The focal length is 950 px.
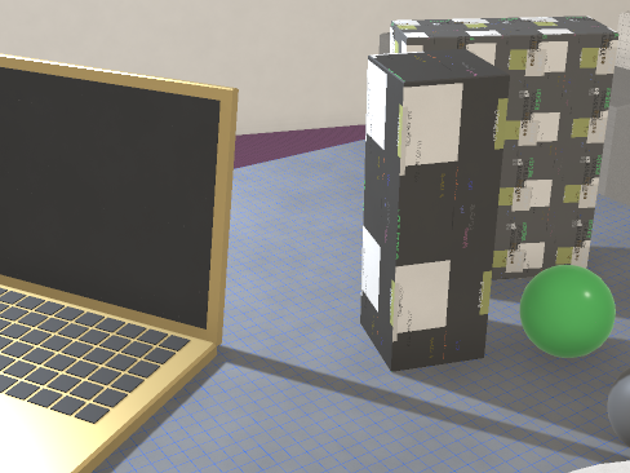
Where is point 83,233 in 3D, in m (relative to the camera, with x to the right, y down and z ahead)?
(-0.175, -0.002, 0.718)

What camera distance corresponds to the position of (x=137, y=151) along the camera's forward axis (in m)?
0.682

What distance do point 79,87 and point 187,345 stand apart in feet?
0.668

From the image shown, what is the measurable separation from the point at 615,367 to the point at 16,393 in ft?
1.360

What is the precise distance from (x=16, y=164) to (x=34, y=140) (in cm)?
2.8

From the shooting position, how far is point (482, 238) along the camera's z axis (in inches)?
25.58

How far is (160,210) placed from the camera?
0.683 metres

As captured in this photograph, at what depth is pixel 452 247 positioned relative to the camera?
0.646 meters

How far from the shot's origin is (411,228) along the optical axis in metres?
0.631

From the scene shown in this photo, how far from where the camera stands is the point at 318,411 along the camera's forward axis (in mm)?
633

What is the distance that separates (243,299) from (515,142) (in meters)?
0.250

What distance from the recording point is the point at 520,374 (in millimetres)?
675

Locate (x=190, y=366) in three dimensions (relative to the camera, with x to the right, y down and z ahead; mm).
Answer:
(-86, 90, 661)

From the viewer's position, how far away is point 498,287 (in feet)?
2.599
